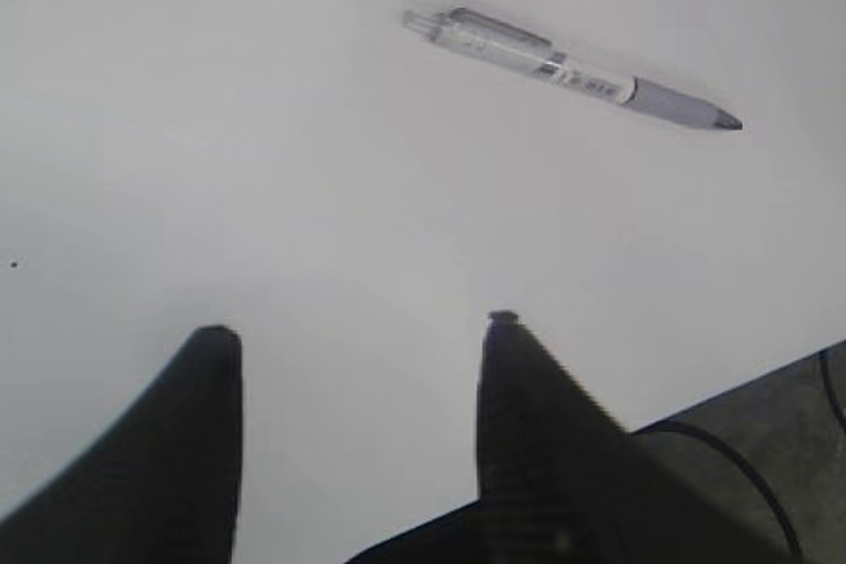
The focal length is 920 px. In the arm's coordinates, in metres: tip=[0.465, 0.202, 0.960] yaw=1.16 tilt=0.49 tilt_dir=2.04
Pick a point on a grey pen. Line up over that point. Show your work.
Grey pen: at (573, 74)
Spot straight below the gripper: (162, 247)
Error right in the picture ≈ 0.151 m
Error up in the picture ≈ 0.062 m
Picture right, in the arm's axes = (cos(yaw), sin(yaw)) = (cos(1.16), sin(1.16)) = (0.399, 0.917)
Picture up, in the arm's axes = (-sin(yaw), cos(yaw)) = (-0.917, 0.399)
Move = error right × picture right + error up × picture up = 0.151 × (0.399, 0.917) + 0.062 × (-0.917, 0.399) = (0.003, 0.163) m
Target = tip + move = (0.465, 0.202) + (0.003, 0.163) = (0.468, 0.365) m
Distance to move = √(0.003² + 0.163²) = 0.163 m
Already lined up (within 0.02 m)? 0.163 ≥ 0.02, so no
